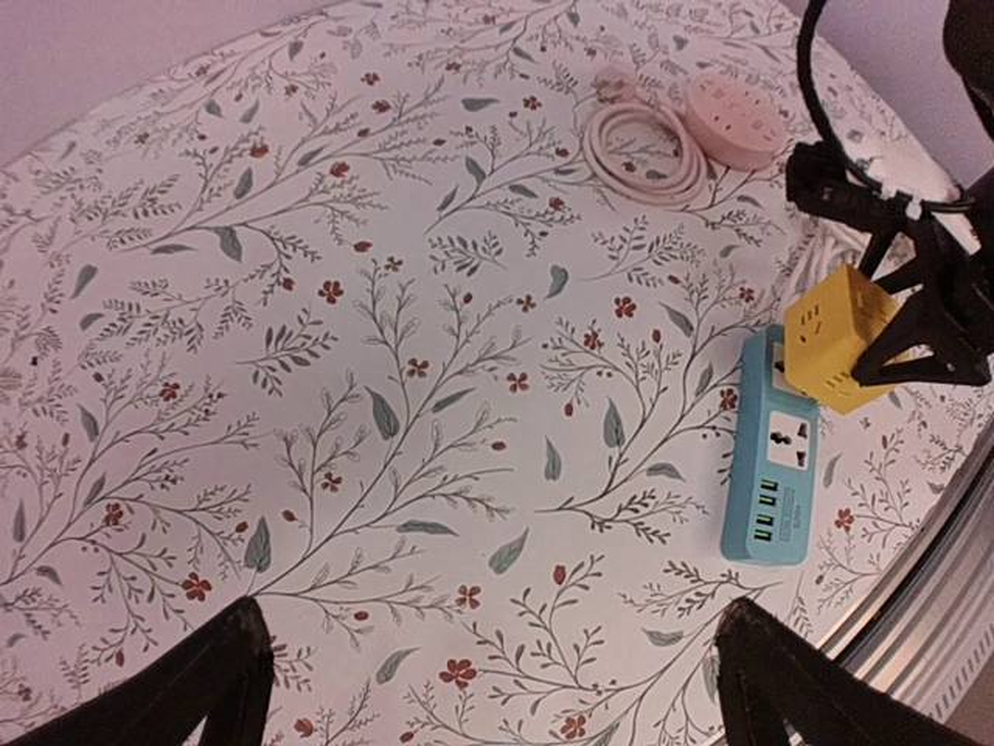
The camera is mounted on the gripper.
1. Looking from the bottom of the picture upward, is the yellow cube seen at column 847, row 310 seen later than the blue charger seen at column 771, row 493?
yes
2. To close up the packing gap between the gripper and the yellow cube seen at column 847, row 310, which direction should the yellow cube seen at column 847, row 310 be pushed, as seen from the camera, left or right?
left
